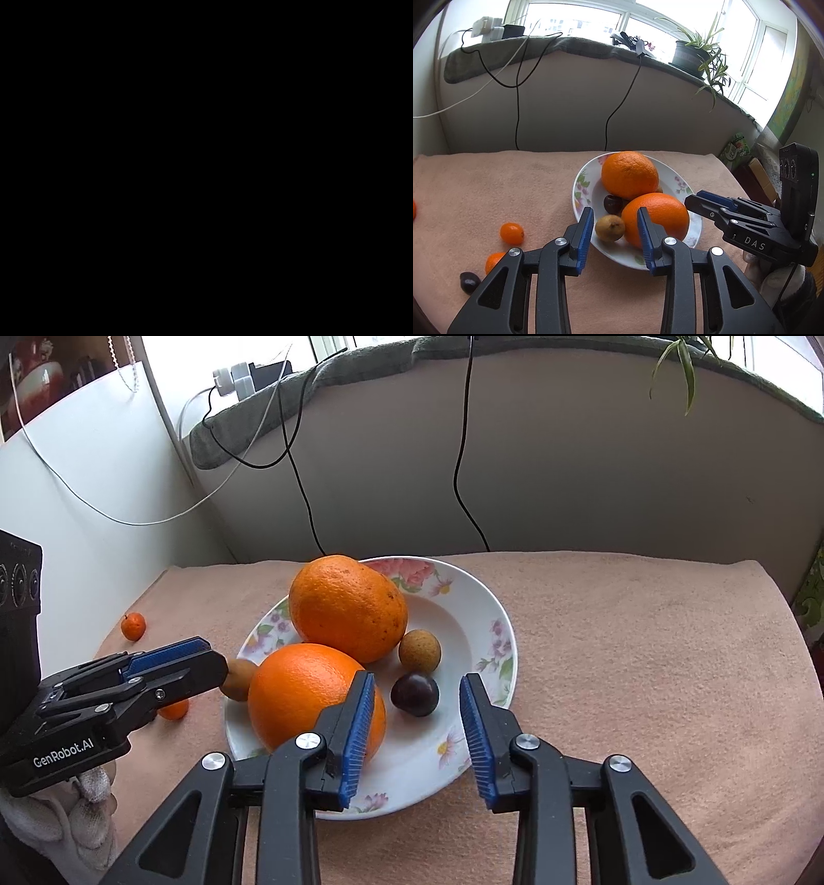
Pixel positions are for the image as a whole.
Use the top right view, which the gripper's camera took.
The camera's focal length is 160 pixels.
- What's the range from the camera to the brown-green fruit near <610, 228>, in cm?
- 13.2 centimetres.
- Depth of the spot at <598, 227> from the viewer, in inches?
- 5.2 inches.
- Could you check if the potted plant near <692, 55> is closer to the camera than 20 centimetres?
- No.
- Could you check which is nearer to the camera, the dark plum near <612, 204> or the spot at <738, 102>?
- The dark plum near <612, 204>.
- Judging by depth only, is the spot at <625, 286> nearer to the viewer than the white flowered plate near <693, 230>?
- Yes.
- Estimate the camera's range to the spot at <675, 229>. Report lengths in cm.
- 13.9 centimetres.
